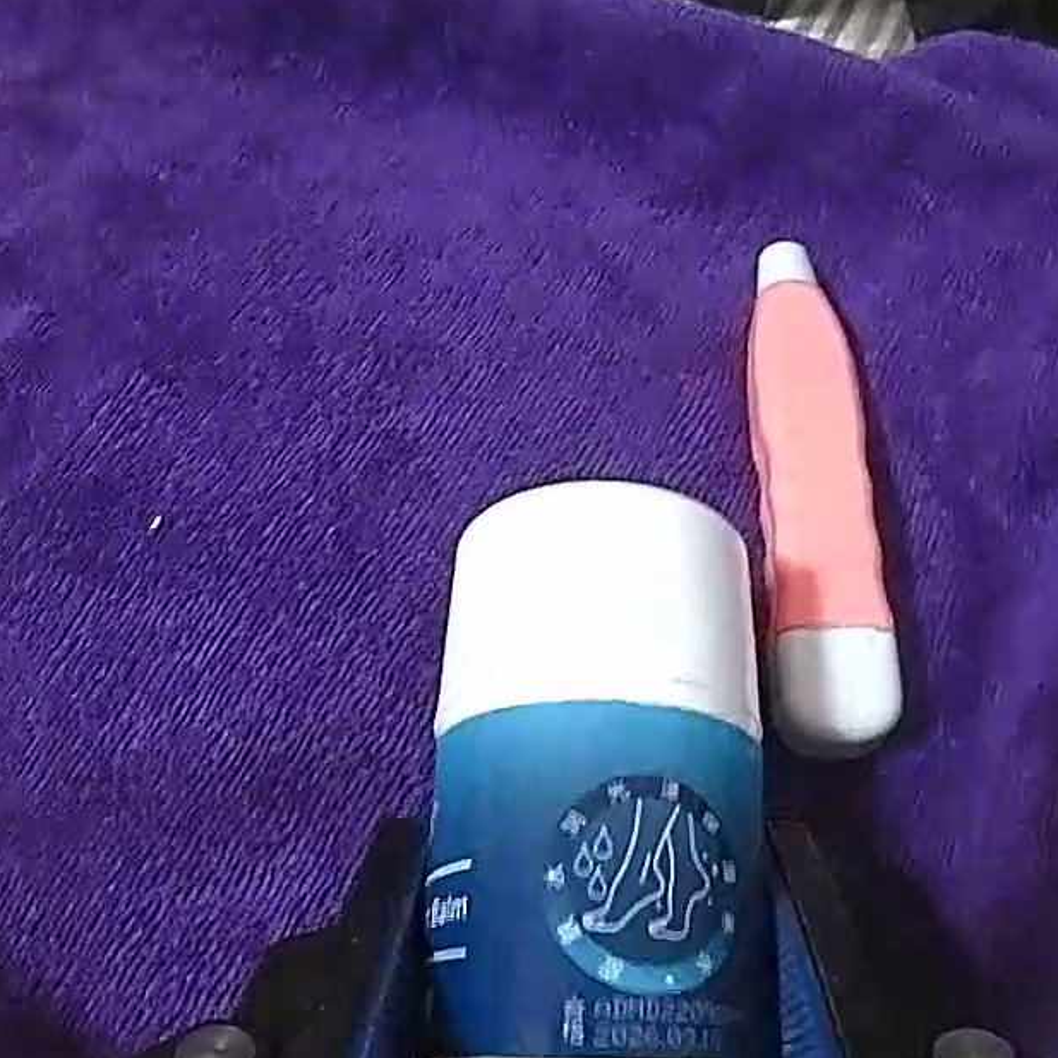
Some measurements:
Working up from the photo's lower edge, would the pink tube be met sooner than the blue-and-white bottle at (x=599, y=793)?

no

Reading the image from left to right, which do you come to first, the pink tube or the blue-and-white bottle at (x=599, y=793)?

the blue-and-white bottle

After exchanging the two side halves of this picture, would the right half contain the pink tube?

no

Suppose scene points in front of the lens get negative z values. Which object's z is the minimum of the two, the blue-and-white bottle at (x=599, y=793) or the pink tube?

the pink tube

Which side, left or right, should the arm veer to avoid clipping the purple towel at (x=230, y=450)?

right

